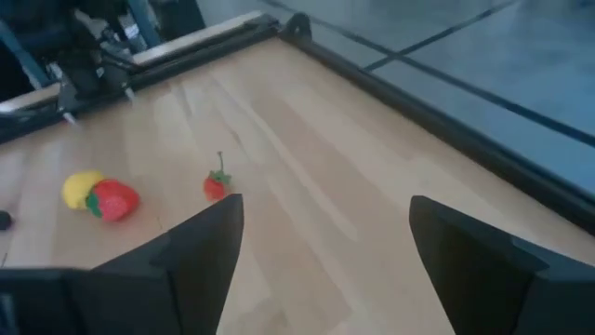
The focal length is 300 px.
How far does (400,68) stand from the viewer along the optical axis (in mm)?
2036

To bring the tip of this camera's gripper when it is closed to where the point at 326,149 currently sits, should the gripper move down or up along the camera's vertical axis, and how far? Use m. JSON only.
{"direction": "up", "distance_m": 0.040}

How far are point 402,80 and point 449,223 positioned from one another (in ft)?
6.68

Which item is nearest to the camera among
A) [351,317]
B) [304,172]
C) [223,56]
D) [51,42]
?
[351,317]

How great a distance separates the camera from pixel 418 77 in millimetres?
1928

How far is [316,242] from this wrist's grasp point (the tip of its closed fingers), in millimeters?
179

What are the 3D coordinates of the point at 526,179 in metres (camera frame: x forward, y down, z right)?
(0.274, 0.011, 0.209)

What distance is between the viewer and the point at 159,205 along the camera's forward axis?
0.35m

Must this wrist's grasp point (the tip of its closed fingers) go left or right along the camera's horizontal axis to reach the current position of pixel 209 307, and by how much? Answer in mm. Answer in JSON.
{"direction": "left", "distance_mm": 36}

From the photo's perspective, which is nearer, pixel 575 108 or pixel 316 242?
pixel 316 242

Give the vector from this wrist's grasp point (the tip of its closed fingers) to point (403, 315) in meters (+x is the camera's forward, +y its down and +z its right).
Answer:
(0.116, 0.092, 0.068)

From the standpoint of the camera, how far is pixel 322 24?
9.188ft

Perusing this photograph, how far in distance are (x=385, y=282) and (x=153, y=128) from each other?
39.7 cm

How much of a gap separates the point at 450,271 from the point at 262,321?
19.5 cm

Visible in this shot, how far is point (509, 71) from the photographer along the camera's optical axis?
180.6 centimetres

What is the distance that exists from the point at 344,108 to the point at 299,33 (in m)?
0.26

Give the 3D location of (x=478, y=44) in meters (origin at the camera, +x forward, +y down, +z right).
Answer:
(2.076, -0.848, 1.249)

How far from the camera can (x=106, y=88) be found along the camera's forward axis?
1.764 ft

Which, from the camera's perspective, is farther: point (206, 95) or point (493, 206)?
point (206, 95)

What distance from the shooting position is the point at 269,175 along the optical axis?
1.156ft

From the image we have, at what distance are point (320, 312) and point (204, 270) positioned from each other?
18.1 centimetres

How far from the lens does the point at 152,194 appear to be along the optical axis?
365 mm

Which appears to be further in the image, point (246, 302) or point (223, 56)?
point (223, 56)

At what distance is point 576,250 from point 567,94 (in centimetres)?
185.1

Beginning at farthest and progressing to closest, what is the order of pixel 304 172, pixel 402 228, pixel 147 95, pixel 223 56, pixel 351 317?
pixel 223 56
pixel 147 95
pixel 304 172
pixel 402 228
pixel 351 317

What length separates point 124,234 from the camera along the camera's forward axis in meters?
0.33

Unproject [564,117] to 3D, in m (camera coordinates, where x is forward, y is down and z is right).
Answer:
(1.468, -0.242, 1.305)
